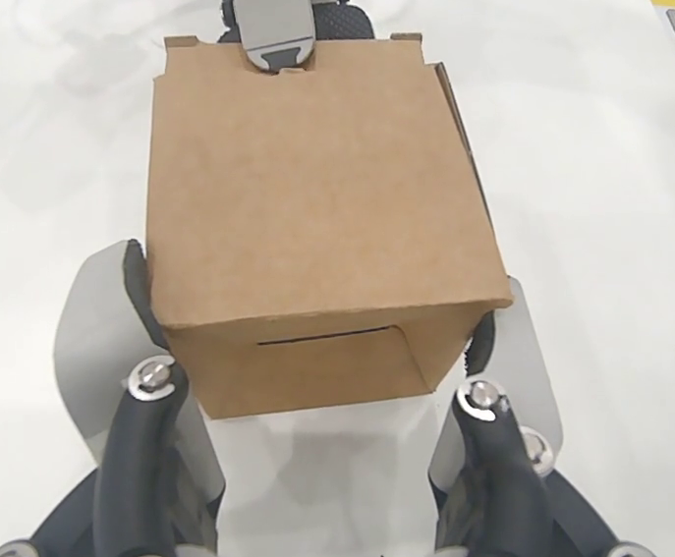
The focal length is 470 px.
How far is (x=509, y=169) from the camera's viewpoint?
0.751 feet

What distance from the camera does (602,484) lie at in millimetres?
162

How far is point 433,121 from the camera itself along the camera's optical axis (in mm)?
129

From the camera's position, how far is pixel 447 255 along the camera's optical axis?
0.107 meters

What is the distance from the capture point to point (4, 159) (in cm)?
21.1

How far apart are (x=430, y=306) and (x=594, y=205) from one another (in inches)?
6.39

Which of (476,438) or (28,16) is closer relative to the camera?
(476,438)

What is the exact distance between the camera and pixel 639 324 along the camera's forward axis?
193 millimetres

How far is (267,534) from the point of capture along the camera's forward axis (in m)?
0.148

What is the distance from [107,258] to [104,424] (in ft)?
0.112

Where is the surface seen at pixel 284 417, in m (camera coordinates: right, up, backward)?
(-0.019, -0.049, -0.166)

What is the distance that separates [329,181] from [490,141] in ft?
0.495

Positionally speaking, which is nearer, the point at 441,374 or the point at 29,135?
the point at 441,374

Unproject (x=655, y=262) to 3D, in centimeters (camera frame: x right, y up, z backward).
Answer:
(14.2, 0.7, -20.8)

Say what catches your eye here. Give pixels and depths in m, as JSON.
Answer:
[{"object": "inner panel", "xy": [322, 365], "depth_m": 0.127}]

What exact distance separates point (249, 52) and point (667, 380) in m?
0.194

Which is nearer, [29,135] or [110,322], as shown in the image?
[110,322]

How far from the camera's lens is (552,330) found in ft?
0.622
